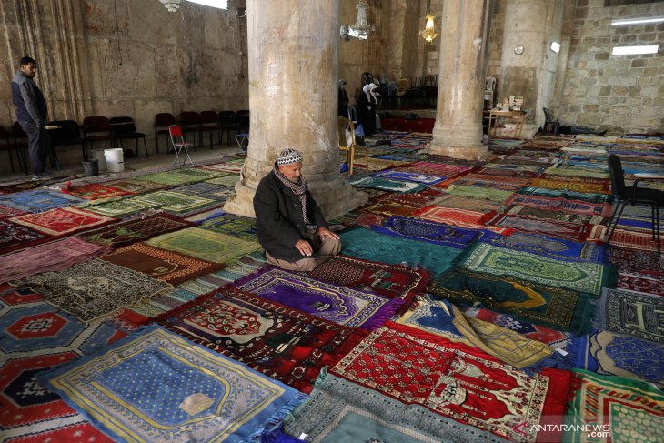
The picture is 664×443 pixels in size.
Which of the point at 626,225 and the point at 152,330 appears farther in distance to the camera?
the point at 626,225

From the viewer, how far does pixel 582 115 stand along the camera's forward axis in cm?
1534

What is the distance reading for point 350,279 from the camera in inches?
139

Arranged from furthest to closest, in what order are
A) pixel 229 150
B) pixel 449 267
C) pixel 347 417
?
1. pixel 229 150
2. pixel 449 267
3. pixel 347 417

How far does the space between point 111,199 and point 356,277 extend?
385cm

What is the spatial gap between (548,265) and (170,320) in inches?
123

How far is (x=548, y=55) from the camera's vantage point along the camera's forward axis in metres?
13.0

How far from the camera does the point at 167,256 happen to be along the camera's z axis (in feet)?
12.9

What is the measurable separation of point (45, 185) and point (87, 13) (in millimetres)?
3532

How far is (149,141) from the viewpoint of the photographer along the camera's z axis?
9508 mm

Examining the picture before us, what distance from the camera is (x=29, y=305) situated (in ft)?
10.0

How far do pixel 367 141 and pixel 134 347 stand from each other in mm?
9891

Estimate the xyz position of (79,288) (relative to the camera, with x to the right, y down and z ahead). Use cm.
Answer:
(-188, 50, 330)

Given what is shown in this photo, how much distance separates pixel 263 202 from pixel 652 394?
9.04ft

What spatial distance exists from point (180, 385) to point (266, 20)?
3.76 meters

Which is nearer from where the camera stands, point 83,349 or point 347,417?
point 347,417

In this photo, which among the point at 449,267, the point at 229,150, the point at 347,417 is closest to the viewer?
the point at 347,417

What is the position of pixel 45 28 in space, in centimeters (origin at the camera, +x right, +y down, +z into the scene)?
(-480, -324, 742)

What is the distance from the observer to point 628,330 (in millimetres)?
2812

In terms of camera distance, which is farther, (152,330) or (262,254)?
(262,254)

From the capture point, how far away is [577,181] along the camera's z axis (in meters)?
7.32

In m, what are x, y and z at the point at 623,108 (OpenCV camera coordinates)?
(9.68, -3.74, 14.67)

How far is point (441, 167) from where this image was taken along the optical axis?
330 inches
